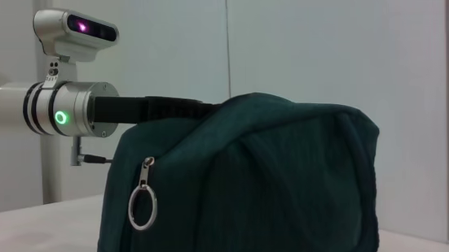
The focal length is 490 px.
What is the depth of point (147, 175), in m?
0.37
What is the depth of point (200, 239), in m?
0.36
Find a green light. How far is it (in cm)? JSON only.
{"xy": [62, 118], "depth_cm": 48.1}
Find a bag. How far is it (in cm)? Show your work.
Position in the image: (263, 183)
Edges: (105, 193), (375, 193)
Apparent span = 375 - 105 = 270 px
Actual span: about 20.9 cm
Depth = focal length * actual span / apparent span = 490 * 20.9 / 270 = 37.9 cm
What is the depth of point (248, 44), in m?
0.84
